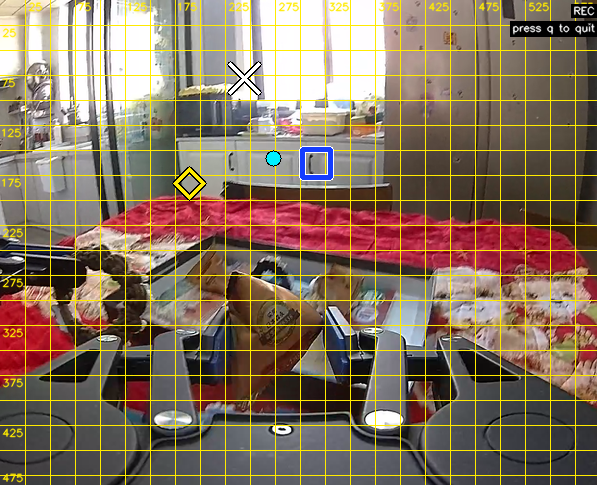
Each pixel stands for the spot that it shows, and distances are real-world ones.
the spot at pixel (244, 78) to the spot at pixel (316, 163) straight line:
0.92 m
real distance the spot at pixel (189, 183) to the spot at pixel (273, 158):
0.65 m
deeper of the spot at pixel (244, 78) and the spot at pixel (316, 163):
The spot at pixel (244, 78)
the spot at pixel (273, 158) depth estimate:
2.02 m
